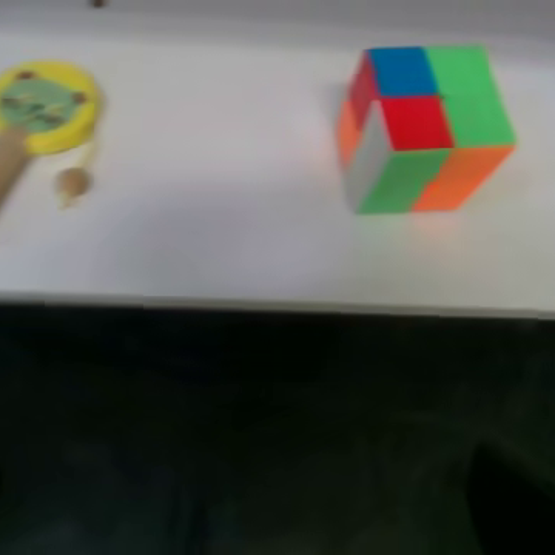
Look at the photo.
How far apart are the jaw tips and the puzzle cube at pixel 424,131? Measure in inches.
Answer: 5.8in.
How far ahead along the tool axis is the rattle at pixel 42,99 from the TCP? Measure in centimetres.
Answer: 17.5cm.
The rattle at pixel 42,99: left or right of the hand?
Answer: Left.
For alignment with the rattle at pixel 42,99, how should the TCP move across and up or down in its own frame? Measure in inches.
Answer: Left: 3.8in, then up: 1.5in.
